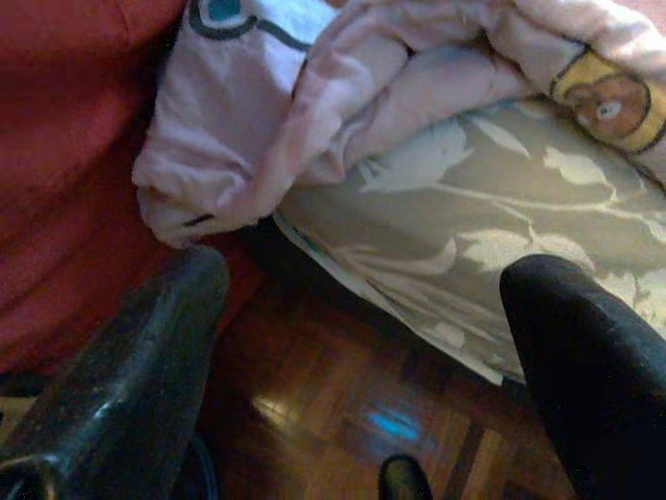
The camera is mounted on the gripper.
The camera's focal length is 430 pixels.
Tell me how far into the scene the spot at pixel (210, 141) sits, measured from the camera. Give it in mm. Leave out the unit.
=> 325
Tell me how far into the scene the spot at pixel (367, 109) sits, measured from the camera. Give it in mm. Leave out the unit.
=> 276
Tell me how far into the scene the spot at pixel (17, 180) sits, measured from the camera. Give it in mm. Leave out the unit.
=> 258
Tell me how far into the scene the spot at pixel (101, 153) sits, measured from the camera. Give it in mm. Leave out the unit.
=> 332
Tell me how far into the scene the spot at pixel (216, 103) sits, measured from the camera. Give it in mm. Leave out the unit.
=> 319
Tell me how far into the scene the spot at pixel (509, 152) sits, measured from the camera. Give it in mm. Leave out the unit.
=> 300
